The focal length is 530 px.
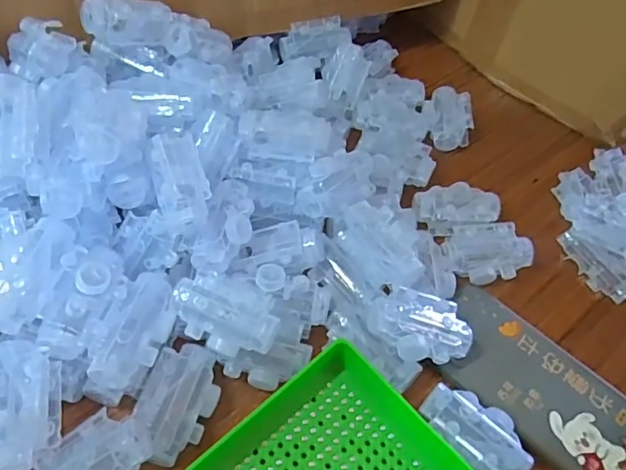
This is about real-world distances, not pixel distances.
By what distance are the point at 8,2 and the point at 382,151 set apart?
32.2 cm

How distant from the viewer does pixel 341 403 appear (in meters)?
0.35

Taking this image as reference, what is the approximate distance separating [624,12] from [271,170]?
340 mm

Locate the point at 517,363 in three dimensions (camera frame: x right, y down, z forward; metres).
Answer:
(0.145, 0.091, 0.382)

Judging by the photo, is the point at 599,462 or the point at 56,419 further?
the point at 599,462

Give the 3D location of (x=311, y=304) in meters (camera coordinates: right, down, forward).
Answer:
(-0.001, 0.048, 0.369)

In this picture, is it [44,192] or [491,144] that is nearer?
[44,192]

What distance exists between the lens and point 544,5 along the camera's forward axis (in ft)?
1.62

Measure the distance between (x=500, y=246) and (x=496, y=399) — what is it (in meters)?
0.12

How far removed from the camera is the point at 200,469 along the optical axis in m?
0.32

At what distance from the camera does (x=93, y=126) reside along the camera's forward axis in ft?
1.08

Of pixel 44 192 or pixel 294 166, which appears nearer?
pixel 44 192

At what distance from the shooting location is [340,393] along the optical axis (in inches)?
14.08

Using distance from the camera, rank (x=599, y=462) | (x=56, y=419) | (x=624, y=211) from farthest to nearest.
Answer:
(x=624, y=211)
(x=599, y=462)
(x=56, y=419)

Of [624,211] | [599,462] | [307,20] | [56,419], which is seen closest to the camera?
[56,419]

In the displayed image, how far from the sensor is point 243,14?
1.593ft

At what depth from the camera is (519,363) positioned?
1.254ft

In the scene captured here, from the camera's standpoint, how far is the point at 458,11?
568 mm

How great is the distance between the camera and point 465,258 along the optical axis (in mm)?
418

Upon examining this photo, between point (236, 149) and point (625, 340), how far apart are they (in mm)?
338

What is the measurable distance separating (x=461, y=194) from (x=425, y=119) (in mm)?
96

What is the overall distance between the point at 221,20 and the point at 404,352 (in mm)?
338

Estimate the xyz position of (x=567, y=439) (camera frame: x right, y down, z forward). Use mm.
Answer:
(167, 134, 357)
